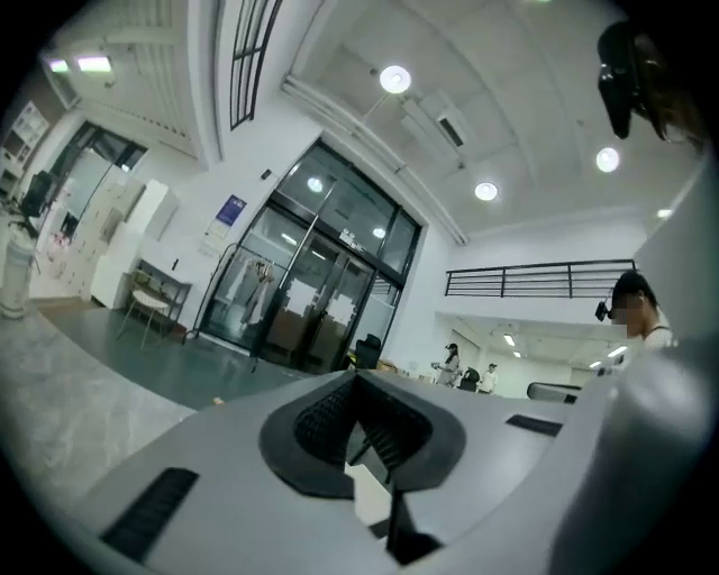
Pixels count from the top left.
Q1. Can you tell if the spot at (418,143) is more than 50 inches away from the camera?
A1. Yes

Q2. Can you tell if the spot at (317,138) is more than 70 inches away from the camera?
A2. Yes

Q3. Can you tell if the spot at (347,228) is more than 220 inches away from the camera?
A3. No

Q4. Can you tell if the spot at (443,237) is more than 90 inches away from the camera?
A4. Yes

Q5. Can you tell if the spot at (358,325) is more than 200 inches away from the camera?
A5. No

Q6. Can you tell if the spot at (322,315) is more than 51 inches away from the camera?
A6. Yes

